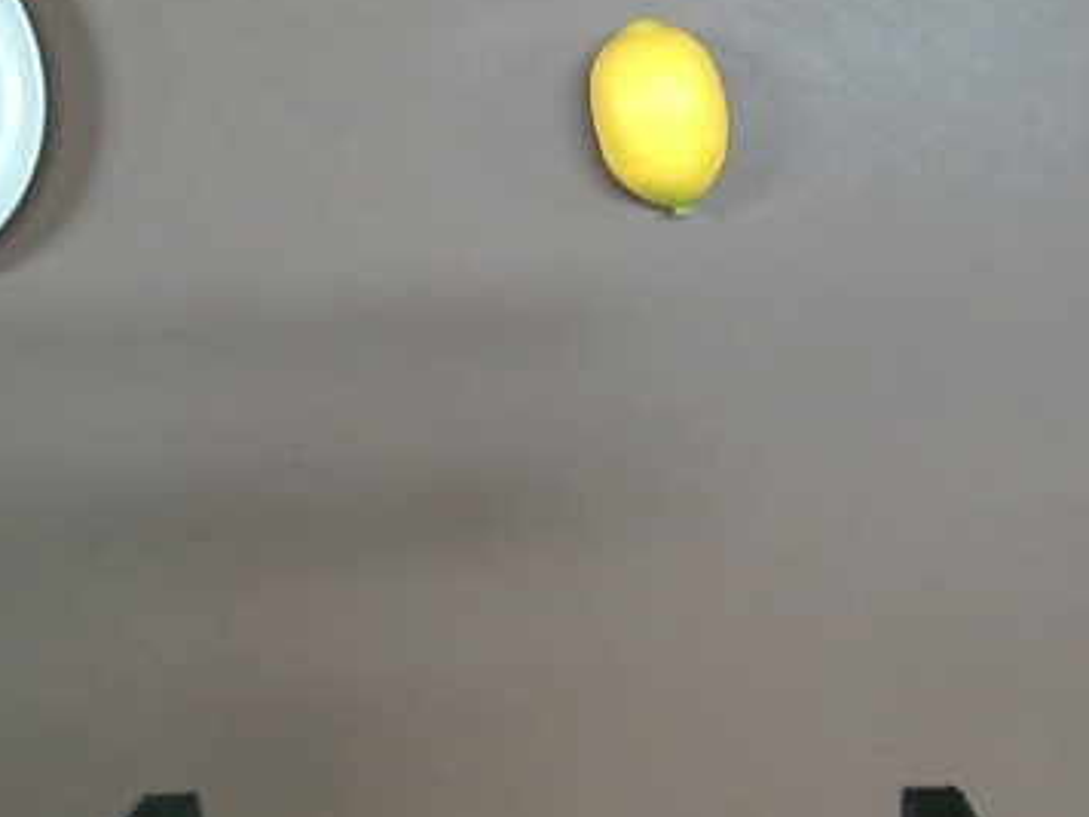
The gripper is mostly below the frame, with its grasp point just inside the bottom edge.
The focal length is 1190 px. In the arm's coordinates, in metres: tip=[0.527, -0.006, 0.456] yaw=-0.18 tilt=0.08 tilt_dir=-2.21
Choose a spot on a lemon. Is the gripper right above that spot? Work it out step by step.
Lemon: at (659, 87)
Where the gripper would land: (633, 330)
Gap right in the picture ≈ 0.014 m
Gap up in the picture ≈ 0.118 m
Picture right, in the arm's axes = (cos(yaw), sin(yaw)) = (cos(-0.18), sin(-0.18)) = (0.984, -0.179)
Picture up, in the arm's axes = (-sin(yaw), cos(yaw)) = (0.179, 0.984)
Move = gap right * picture right + gap up * picture up = 0.014 * (0.984, -0.179) + 0.118 * (0.179, 0.984) = (0.035, 0.114) m
Target = tip + move = (0.527, -0.006) + (0.035, 0.114) = (0.562, 0.108) m
Distance to move = sqrt(0.035^2 + 0.114^2) = 0.119 m
Lined up (within 0.02 m)? 0.119 >= 0.02, so no
